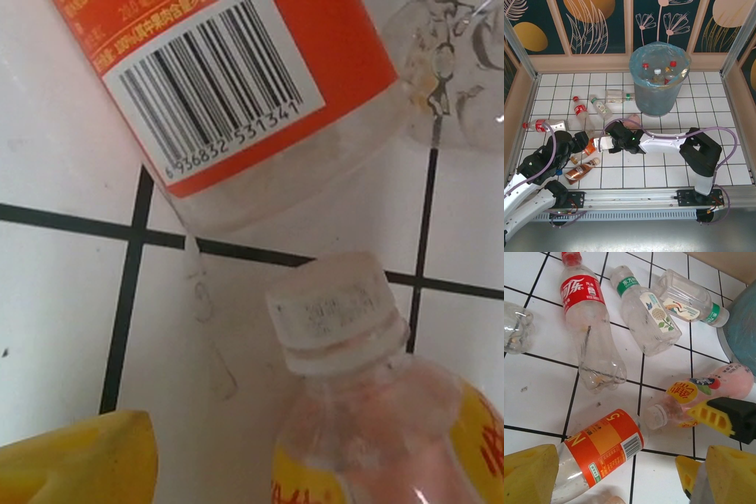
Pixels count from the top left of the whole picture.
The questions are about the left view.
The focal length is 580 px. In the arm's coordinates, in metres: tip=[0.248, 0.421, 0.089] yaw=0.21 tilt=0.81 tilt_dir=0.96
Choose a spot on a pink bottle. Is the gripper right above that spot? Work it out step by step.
Pink bottle: at (392, 482)
Where the gripper would land: (162, 371)
Offset right in the image ≈ 0.029 m
Offset up in the image ≈ -0.019 m
Image right, in the arm's axes = (cos(yaw), sin(yaw)) = (cos(0.21), sin(0.21)) = (0.978, 0.208)
Image up, in the arm's axes = (-sin(yaw), cos(yaw)) = (-0.208, 0.978)
Move = offset right × image right + offset up × image up = 0.029 × (0.978, 0.208) + (-0.019) × (-0.208, 0.978) = (0.032, -0.013) m
New position = tip + move = (0.248, 0.421) + (0.032, -0.013) = (0.280, 0.408) m
Length of the move = √(0.032² + (-0.013)²) = 0.035 m
Lined up (within 0.02 m)? 0.035 ≥ 0.02, so no
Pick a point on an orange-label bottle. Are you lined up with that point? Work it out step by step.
Orange-label bottle: at (201, 14)
Where the gripper would land: (162, 371)
Offset right in the image ≈ -0.017 m (measured in the arm's xy plane; from this camera angle, the point appears right of the landing spot)
Offset up in the image ≈ 0.070 m
Image right, in the arm's axes = (cos(yaw), sin(yaw)) = (cos(0.21), sin(0.21)) = (0.978, 0.208)
Image up, in the arm's axes = (-sin(yaw), cos(yaw)) = (-0.208, 0.978)
Move = offset right × image right + offset up × image up = -0.017 × (0.978, 0.208) + 0.070 × (-0.208, 0.978) = (-0.031, 0.065) m
New position = tip + move = (0.248, 0.421) + (-0.031, 0.065) = (0.217, 0.486) m
Length of the move = √((-0.031)² + 0.065²) = 0.072 m
Lined up (within 0.02 m)? 0.072 ≥ 0.02, so no
